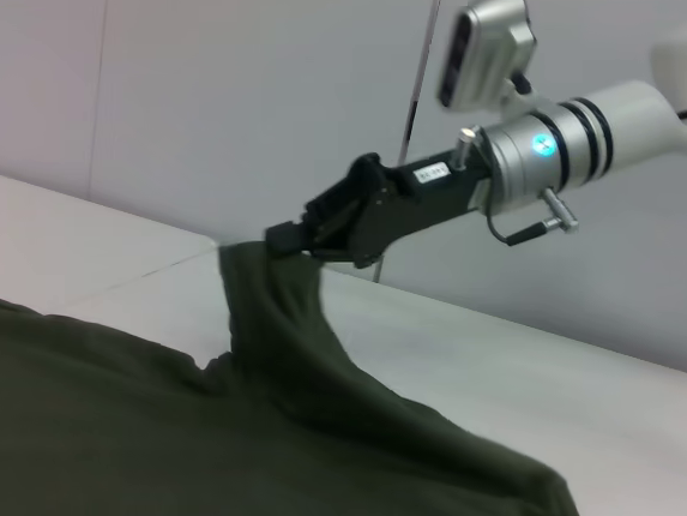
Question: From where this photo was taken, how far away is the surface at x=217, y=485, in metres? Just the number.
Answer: 0.39

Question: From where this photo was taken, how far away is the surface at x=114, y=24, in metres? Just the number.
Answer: 0.86

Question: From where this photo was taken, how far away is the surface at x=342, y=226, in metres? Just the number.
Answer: 0.49

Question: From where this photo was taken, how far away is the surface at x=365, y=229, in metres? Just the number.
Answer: 0.48

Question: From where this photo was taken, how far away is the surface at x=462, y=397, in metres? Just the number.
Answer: 0.57

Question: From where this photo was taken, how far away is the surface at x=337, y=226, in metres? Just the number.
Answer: 0.48

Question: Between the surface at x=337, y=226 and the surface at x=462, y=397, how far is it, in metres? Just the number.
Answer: 0.18

